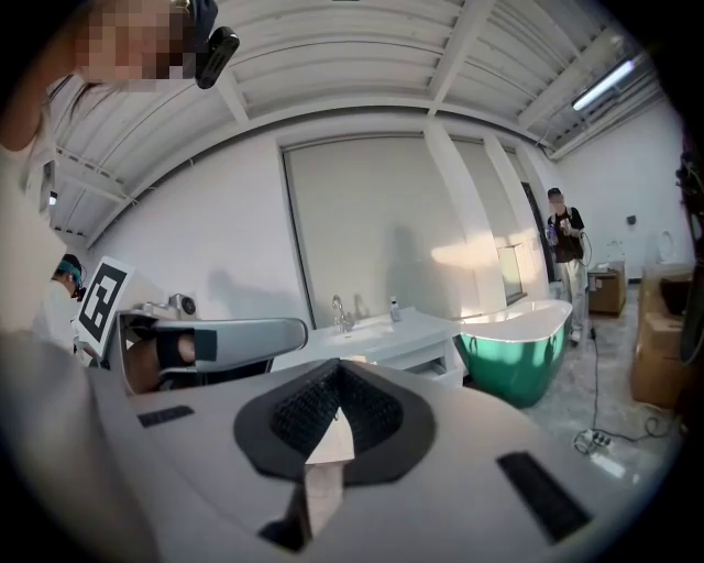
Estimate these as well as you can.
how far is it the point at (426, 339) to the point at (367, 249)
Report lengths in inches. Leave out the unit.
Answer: 33.3
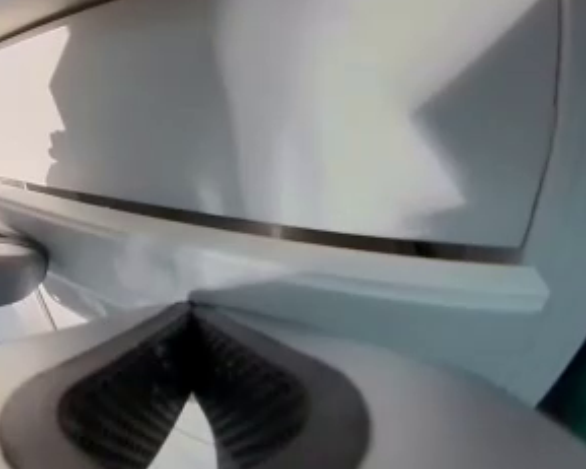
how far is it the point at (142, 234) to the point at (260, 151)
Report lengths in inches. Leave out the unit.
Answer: 2.1
